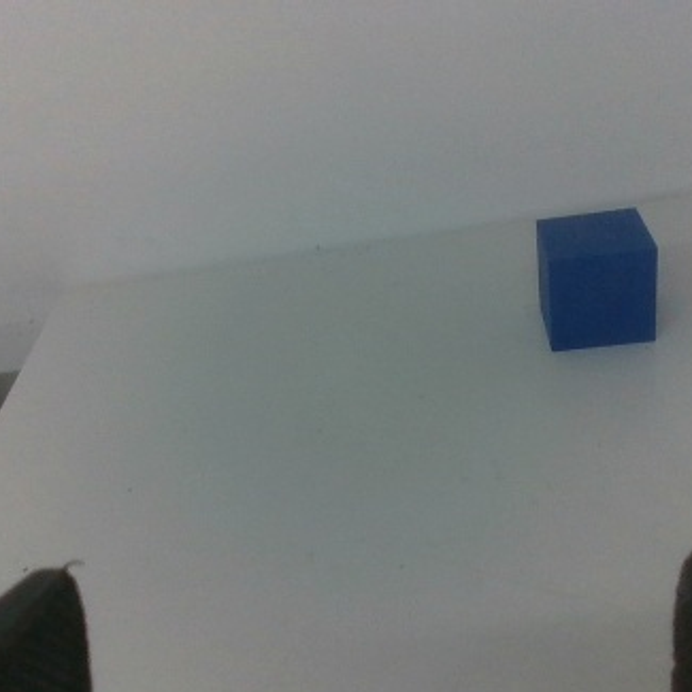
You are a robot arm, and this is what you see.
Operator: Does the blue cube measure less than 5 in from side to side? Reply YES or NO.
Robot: YES
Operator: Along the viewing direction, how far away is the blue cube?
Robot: 17.5 in
